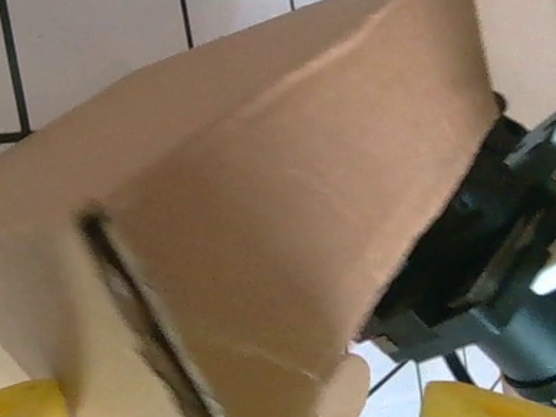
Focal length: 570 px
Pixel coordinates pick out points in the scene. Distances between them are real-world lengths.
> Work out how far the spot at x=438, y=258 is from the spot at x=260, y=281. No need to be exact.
Approx. 114 mm.
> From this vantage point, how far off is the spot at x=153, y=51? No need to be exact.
Approx. 266 mm.
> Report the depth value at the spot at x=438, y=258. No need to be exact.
Approx. 184 mm.
